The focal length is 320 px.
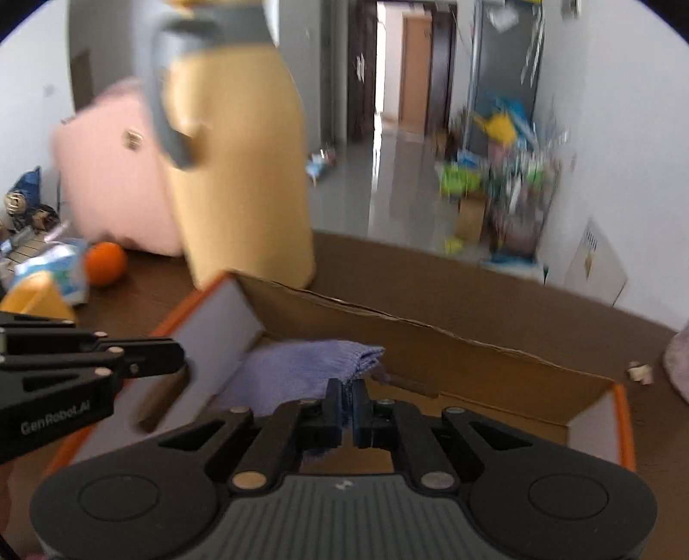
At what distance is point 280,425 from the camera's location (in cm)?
8.7

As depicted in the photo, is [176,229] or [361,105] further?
[361,105]

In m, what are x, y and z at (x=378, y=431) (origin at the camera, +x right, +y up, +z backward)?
(0.011, -0.039, -0.098)

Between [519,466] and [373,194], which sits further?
[373,194]

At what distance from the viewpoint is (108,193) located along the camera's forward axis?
0.335m

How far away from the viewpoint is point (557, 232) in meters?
1.341

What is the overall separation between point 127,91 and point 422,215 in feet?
7.063

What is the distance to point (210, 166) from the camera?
8.67 inches

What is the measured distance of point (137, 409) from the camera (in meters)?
0.182

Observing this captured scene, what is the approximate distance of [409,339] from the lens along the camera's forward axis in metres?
0.234

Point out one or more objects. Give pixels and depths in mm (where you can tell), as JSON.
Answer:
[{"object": "box", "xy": [431, 340], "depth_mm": 227}, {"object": "cloth", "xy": [302, 371]}]

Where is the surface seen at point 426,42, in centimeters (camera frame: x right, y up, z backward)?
(108.5, 356.7, -307.8)

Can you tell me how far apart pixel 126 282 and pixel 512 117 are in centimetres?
233.6

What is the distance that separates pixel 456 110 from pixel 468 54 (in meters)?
0.816

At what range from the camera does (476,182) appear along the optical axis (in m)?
2.149

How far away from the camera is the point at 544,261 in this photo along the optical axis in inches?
58.92

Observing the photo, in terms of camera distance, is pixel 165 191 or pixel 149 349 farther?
pixel 165 191

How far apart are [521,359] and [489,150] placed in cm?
255.4
